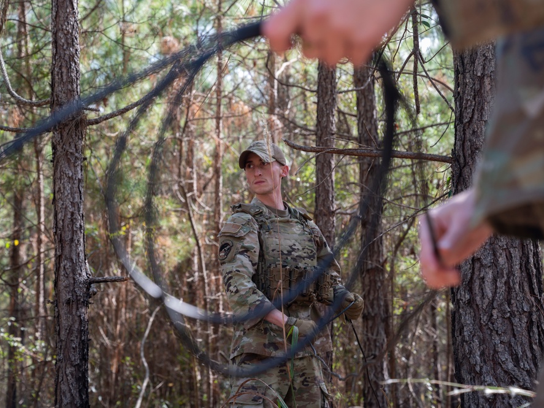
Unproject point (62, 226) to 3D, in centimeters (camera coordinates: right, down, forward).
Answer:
(-137, 14, 371)

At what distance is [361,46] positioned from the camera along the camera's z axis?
0.96 m

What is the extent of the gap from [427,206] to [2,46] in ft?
19.1

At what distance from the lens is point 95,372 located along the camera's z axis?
32.7 ft

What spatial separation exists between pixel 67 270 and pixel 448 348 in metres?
6.15

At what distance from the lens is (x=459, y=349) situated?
9.24 ft

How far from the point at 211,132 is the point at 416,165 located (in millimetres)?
4532

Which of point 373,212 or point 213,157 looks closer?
point 373,212

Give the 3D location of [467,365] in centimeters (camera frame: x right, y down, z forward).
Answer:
(94, 78, 277)

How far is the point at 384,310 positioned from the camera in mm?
5966

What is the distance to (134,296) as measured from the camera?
9749 millimetres

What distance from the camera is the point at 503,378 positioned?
2660mm

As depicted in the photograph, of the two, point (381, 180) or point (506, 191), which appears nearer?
point (506, 191)

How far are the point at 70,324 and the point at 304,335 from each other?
1628 millimetres

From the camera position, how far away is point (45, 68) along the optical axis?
6.76 meters

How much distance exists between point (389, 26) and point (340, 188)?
7303 millimetres

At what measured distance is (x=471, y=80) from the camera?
283 centimetres

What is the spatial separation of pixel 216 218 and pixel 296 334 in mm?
5634

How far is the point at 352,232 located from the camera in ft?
11.7

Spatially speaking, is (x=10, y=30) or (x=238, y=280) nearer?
(x=238, y=280)

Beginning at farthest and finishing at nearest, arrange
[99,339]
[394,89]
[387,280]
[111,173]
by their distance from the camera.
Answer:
[99,339] > [387,280] > [111,173] > [394,89]

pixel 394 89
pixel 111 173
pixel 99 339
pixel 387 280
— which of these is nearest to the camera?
pixel 394 89

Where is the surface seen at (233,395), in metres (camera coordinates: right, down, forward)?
(-0.18, 0.91, 2.72)
